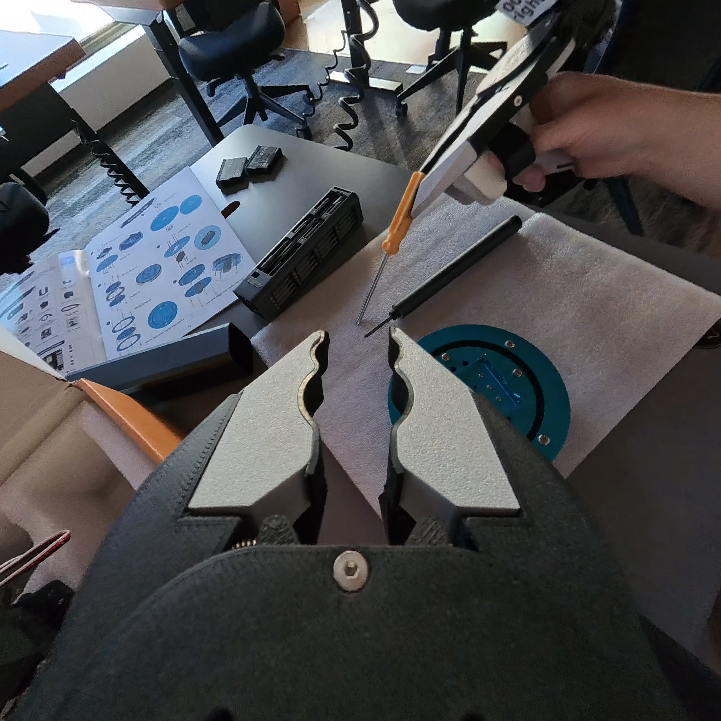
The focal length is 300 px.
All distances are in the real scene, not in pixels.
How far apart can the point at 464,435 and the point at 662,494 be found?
0.217m

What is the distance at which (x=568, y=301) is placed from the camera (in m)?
0.265

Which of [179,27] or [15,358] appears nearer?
[15,358]

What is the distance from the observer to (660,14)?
0.810 metres

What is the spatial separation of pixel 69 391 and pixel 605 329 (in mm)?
432

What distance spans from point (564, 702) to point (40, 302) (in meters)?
0.609

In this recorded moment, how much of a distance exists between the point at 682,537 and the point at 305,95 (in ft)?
8.368

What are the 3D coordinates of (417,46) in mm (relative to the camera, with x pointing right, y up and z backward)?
(367, 2026, -1953)

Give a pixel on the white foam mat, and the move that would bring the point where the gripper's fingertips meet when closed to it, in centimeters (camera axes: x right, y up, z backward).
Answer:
(546, 296), offset (16.7, 4.3, -11.8)

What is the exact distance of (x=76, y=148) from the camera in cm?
226.7

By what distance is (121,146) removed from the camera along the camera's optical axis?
221.9 cm

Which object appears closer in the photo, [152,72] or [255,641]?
[255,641]

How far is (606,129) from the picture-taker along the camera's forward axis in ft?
0.750

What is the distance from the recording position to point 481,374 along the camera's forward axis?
0.719 ft

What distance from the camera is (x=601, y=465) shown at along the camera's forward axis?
0.211 m

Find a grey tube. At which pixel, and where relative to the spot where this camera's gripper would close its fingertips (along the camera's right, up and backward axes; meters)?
(164,359), offset (-0.184, -0.013, -0.132)

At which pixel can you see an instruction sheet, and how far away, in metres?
(156, 265), 0.411 metres

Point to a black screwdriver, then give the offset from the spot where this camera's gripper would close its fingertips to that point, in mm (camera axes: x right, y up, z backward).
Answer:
(452, 269), offset (89, 73, -136)

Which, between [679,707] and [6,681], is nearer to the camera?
[679,707]

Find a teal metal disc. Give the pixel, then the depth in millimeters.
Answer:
(507, 382), 208 millimeters

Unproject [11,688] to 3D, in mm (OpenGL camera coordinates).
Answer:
(-166, -156, -144)

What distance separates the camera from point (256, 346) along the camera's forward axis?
0.318 m

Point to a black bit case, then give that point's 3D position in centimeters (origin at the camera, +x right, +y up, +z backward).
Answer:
(304, 261), at (-6.0, 10.6, -32.4)
